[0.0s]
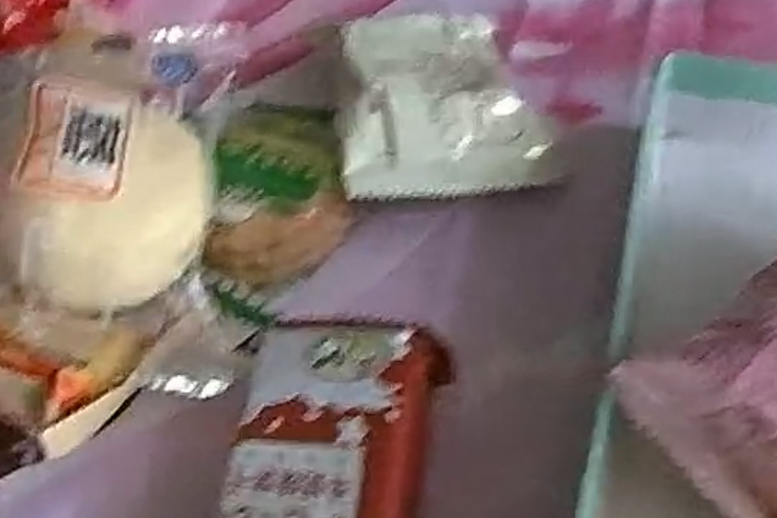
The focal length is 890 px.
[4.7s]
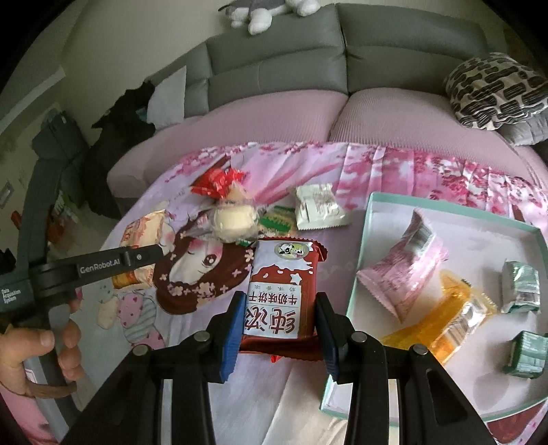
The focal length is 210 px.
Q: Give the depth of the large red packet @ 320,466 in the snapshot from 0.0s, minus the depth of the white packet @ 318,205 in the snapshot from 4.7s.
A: -0.057 m
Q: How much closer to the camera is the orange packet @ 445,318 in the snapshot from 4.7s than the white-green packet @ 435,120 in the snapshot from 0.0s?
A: 0.134 m
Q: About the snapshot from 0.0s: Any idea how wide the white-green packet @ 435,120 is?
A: ~0.054 m
